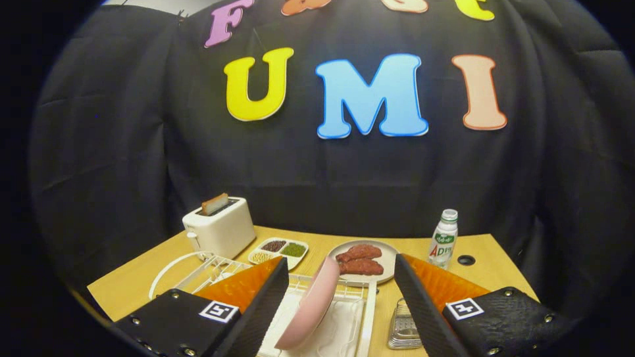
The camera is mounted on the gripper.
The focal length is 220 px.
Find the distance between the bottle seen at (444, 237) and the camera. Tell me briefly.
Maybe 38.4 cm.
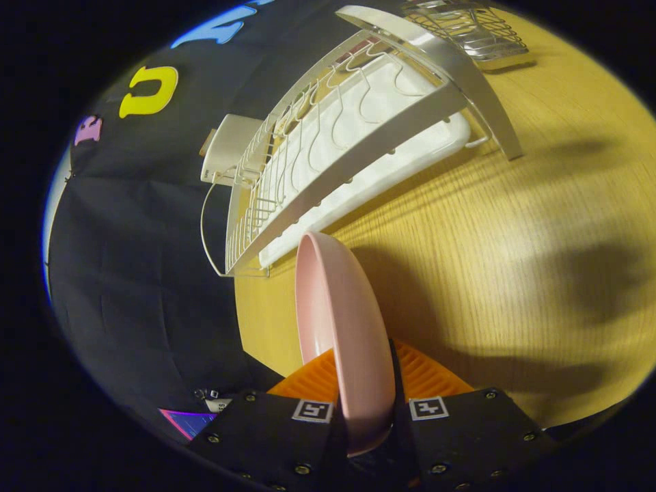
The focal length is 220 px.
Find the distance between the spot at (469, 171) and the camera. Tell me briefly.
Maybe 11.6 cm.
